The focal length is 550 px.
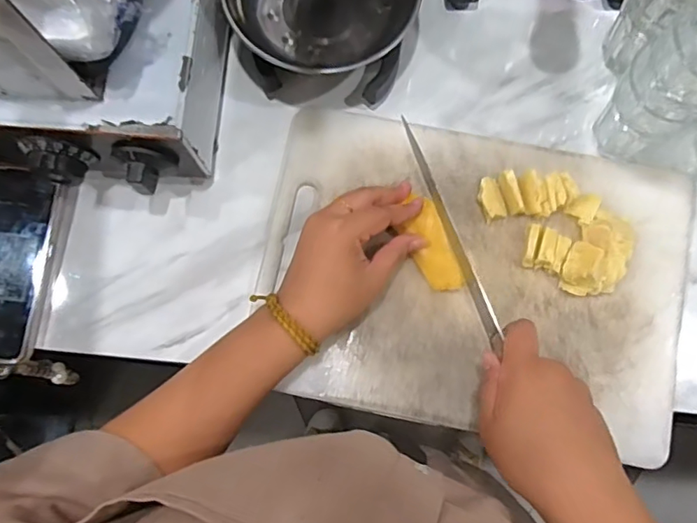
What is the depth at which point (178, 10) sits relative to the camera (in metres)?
0.426

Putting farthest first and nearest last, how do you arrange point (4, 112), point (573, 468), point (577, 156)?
point (577, 156) → point (4, 112) → point (573, 468)

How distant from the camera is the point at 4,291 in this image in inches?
18.18

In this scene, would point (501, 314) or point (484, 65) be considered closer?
point (501, 314)

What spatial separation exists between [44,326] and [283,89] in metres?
0.294

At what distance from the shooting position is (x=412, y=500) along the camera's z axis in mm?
292

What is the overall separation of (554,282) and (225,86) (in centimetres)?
33.8

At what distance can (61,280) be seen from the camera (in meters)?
0.475

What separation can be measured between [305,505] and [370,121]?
339 millimetres

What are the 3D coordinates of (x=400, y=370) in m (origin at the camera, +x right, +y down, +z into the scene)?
(0.043, 0.089, 0.440)

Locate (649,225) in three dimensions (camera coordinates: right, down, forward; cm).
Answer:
(25.1, -2.9, 45.7)

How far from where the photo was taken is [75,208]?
1.593ft

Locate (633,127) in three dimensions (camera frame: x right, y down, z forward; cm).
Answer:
(22.6, -10.5, 43.9)

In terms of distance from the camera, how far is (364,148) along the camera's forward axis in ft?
1.609

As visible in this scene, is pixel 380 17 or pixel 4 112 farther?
pixel 380 17

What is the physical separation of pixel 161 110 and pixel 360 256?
17.8 cm

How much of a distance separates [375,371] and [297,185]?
0.174 m

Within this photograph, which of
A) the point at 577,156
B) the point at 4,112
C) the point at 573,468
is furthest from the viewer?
the point at 577,156

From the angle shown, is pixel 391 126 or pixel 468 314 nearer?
pixel 468 314

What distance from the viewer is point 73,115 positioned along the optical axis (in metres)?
0.410

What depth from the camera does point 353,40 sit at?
50.5cm

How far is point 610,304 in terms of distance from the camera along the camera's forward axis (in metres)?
0.448

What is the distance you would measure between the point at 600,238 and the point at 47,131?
1.419 ft
